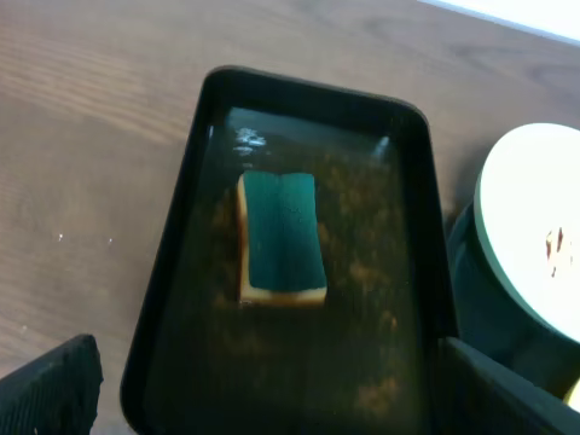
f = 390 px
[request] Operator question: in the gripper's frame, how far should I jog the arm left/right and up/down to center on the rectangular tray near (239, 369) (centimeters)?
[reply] 1.5 to the left, then 11.8 down
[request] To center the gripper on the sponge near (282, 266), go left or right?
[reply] right
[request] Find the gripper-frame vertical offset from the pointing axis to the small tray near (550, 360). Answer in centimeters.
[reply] 14.0 down
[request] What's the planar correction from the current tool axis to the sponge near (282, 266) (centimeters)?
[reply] 1.1 to the right, then 6.6 down
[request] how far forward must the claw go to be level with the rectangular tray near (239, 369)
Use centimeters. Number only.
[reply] 10.6
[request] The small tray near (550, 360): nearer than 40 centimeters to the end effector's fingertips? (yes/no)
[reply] yes
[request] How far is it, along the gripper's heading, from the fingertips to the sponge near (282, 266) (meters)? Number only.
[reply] 0.142
